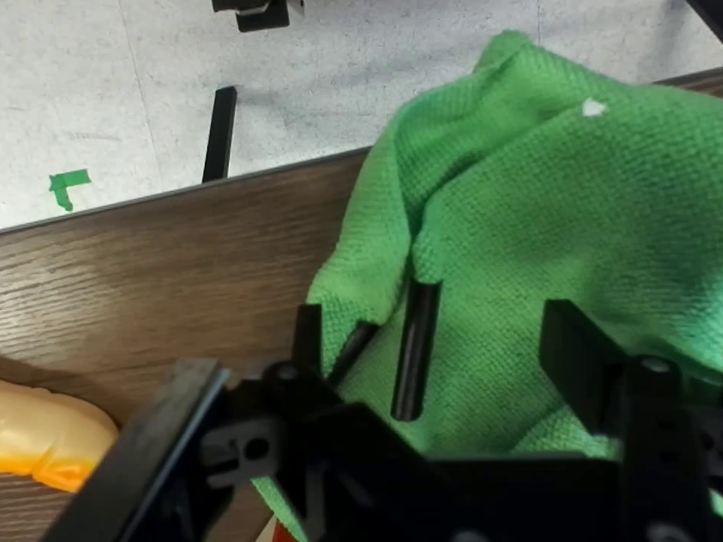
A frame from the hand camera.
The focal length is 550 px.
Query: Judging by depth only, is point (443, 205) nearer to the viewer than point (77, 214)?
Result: yes
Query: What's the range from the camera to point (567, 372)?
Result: 13.9 centimeters
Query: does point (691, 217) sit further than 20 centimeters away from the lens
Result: no
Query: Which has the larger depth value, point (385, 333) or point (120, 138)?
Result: point (120, 138)
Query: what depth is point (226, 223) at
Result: 19.6 centimeters
